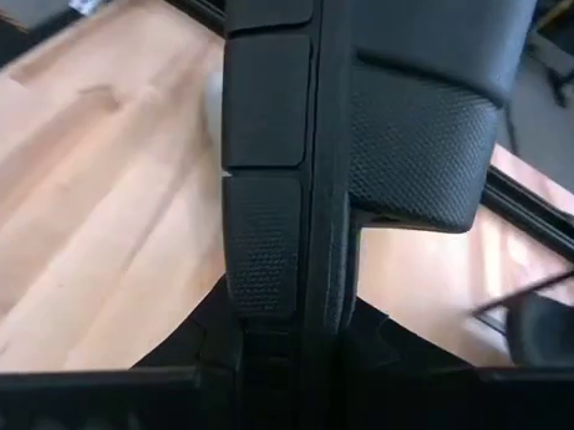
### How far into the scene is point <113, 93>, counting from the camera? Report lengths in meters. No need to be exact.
Around 0.37 meters.

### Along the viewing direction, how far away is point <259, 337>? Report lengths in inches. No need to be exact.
I'd estimate 3 inches.

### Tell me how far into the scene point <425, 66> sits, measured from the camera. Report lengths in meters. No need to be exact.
Estimated at 0.08 meters.

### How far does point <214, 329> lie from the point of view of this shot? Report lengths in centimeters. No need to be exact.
Point <214, 329> sits about 7 centimeters away.

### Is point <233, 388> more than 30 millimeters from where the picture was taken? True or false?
true

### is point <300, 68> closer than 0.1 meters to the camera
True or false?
true

